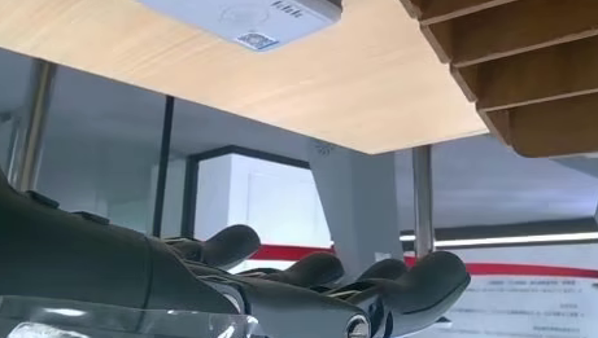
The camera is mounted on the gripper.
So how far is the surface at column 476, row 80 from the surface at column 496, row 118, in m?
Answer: ~0.021 meters
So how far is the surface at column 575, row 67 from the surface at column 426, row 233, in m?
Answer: ~1.921 meters
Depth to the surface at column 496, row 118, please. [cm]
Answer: ~24.2 centimeters
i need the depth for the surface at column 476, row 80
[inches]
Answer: ~9.1 inches
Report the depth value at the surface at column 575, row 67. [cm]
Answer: ~20.8 centimeters
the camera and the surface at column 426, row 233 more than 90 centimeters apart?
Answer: Yep
